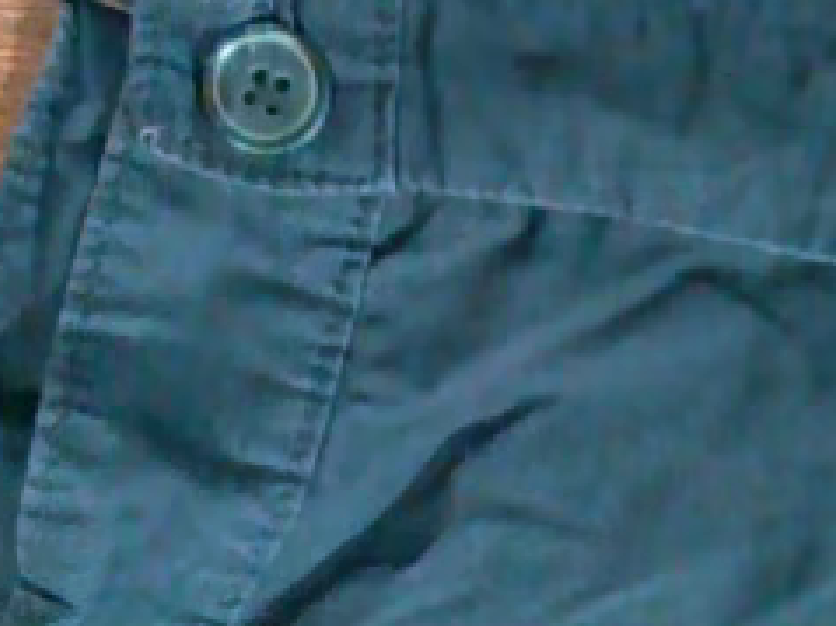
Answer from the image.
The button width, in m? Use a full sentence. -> The span of the button from edge to edge is 0.018 meters.
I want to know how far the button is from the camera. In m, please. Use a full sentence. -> Seen from the camera, the button lies at a depth of 0.173 meters.
